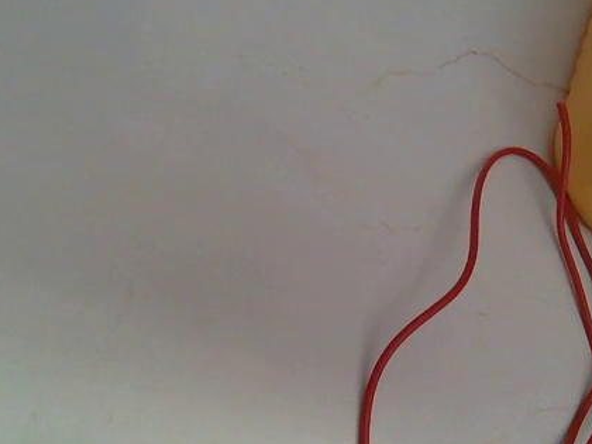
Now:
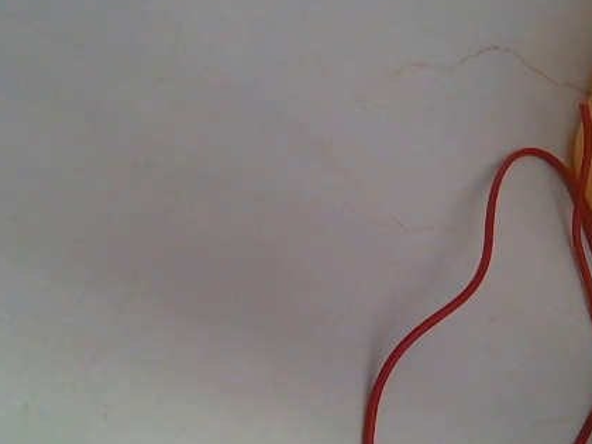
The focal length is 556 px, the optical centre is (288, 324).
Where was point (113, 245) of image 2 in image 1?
[111, 259]
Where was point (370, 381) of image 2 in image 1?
[363, 380]
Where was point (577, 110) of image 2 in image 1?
[554, 109]
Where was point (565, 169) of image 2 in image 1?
[547, 166]
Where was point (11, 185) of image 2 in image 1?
[12, 206]
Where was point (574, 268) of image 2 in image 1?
[559, 261]
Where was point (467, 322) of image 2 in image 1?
[456, 318]
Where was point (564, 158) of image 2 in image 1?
[545, 155]
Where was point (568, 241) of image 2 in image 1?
[553, 236]
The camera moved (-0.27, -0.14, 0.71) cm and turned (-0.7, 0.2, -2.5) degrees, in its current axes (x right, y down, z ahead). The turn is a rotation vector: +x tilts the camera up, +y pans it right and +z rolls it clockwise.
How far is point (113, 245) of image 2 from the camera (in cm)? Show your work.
Same point in image 1: (111, 259)
Lens distortion: small
With the camera's turn undone = (111, 259) rotated by (0.7, -0.2, 2.5) degrees = (112, 244)
Parallax in x = 112 - 113 = -1 px, too small to triangulate
Estimated depth ≈ 15.9 cm
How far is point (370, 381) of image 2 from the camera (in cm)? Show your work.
Same point in image 1: (363, 380)
Lens distortion: small
With the camera's turn undone = (363, 380) rotated by (0.7, -0.2, 2.5) degrees = (359, 376)
Parallax in x = 359 - 370 = -11 px
Pixels from centre = 359 - 288 = 71 px
Depth = (focal length * move right - pixels from centre * move ahead) / parallax = (556 * (-0.27) - 71 * 0.71) / (-11) = (-150.12 - 50.41) / (-11) = -200.53 / (-11) = 18.2 cm
